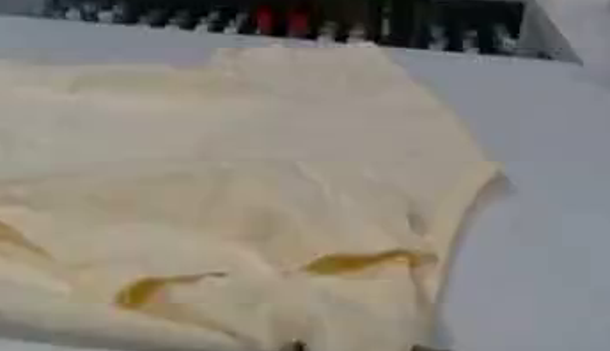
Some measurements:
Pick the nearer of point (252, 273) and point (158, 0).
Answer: point (252, 273)
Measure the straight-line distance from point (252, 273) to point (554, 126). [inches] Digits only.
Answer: 11.3
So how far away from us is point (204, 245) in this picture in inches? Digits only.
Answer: 11.3
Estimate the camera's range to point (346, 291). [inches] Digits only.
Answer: 10.0
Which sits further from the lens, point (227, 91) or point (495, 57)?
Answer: point (495, 57)
